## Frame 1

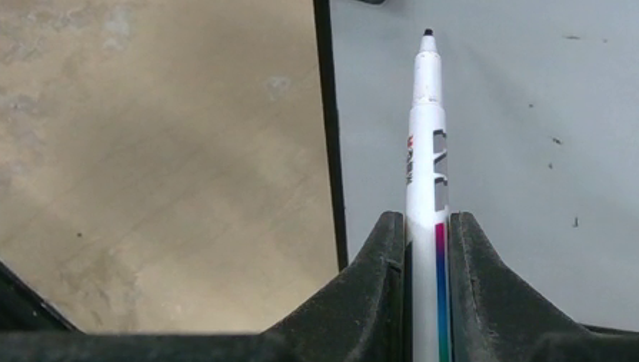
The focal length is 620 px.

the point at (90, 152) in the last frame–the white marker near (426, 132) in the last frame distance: 0.29 meters.
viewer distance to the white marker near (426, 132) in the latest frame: 0.15 meters.
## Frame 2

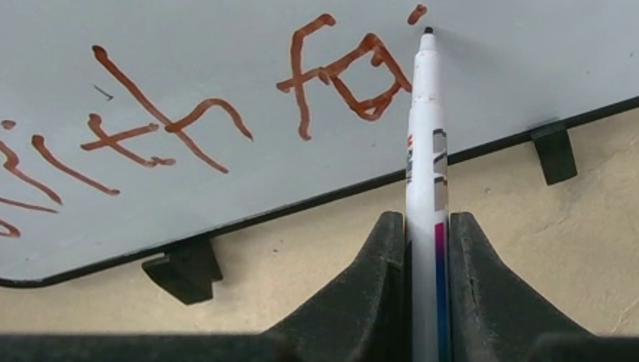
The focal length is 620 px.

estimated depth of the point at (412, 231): 0.13 meters.
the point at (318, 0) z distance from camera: 0.18 meters.
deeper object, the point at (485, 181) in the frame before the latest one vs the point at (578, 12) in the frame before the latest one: The point at (485, 181) in the frame before the latest one.
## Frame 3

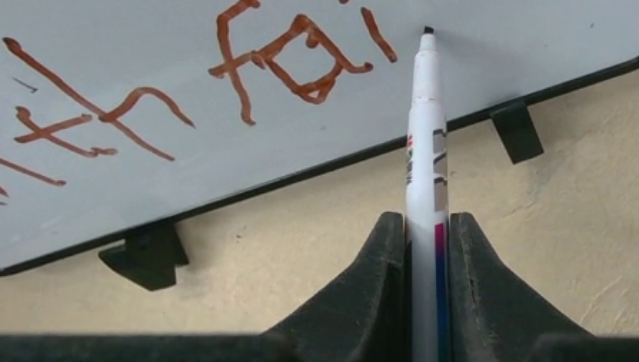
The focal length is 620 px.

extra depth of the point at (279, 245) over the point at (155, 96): 0.07 meters.
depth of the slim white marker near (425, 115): 0.16 meters.
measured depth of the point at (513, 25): 0.18 meters.
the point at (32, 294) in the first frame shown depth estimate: 0.40 meters.
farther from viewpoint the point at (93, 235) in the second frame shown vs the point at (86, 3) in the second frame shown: The point at (93, 235) in the second frame shown.
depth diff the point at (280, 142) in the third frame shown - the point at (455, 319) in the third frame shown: 0.14 meters.
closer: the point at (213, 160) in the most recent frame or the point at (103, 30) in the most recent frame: The point at (103, 30) in the most recent frame.
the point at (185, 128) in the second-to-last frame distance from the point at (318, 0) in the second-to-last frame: 0.07 meters.
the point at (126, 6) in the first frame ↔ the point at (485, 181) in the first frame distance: 0.27 meters.
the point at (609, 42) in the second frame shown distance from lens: 0.19 meters.
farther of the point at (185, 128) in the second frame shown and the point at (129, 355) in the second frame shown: The point at (185, 128) in the second frame shown.
